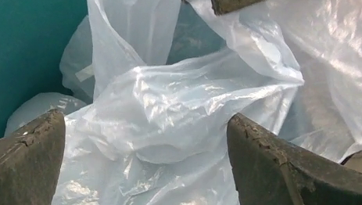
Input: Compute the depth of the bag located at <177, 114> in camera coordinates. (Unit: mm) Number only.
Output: 153
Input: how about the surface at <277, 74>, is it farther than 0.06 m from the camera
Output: yes
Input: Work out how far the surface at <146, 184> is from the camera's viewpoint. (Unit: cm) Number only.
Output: 18.3
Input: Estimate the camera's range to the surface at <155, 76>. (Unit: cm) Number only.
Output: 15.6
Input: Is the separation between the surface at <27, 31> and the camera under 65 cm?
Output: yes
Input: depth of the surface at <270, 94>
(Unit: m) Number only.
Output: 0.151
